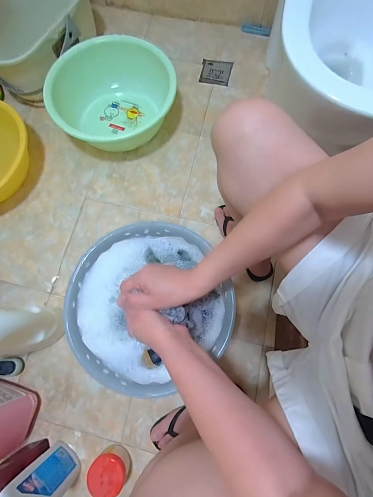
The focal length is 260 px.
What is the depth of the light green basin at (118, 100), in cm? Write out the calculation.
Endpoints: (42, 90), (176, 90)
Physical size ≈ 38.0 cm
Size in the image = 176 - 42 = 134 px
Distance from the camera = focal length × physical size / size in the image = 260 × 38.0 / 134 = 73.7 cm
